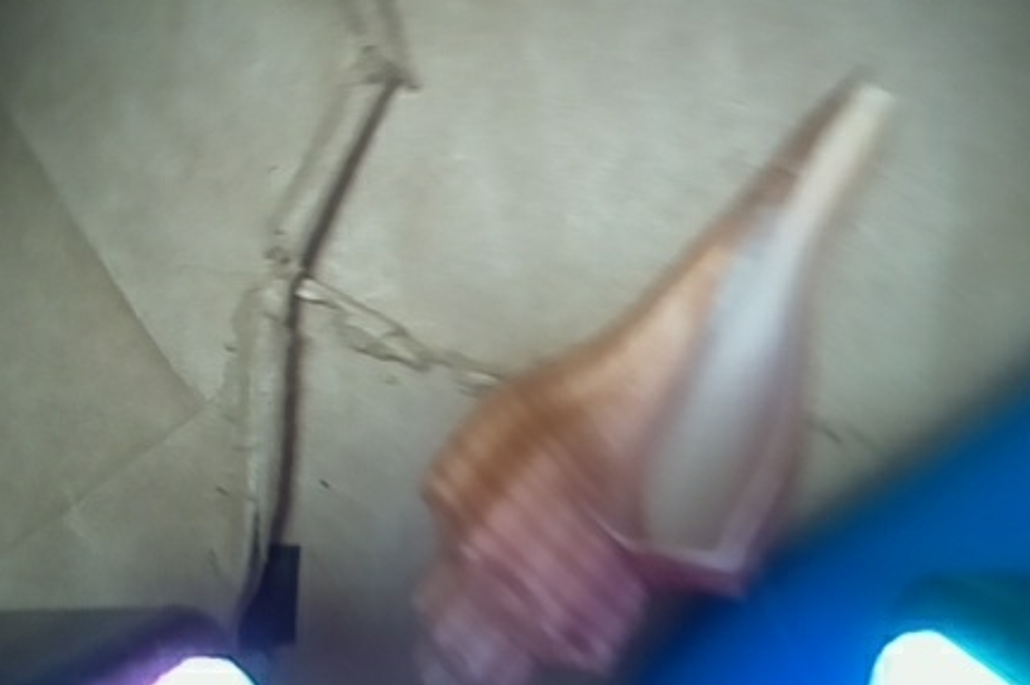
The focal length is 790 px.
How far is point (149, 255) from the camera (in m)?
0.102
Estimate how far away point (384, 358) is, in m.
0.101
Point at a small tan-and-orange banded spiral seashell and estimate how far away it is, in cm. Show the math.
Pixel: (631, 468)
Edges: (596, 335), (770, 533)
Size in pixels = √((770 − 596)² + (533 − 335)²) = 264 px
Real size ≈ 3.1 cm
Distance from the camera = focal length × real size / size in pixels = 790 × 3.1 / 264 = 9.3 cm
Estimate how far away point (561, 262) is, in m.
0.099
